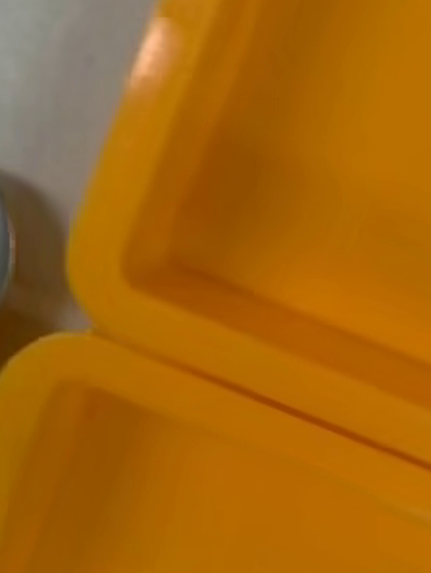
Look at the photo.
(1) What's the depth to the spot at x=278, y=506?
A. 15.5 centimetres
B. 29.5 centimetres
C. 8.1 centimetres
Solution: B.
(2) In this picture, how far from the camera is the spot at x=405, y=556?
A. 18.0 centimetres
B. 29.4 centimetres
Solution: B.
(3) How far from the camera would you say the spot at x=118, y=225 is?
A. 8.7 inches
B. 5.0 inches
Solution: A.
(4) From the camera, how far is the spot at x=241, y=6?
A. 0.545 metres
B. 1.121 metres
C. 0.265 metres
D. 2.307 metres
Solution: C.
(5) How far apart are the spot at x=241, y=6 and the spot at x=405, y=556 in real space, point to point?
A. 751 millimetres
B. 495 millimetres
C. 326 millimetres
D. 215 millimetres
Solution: D.
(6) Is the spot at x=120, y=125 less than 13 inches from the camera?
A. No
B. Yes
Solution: B.
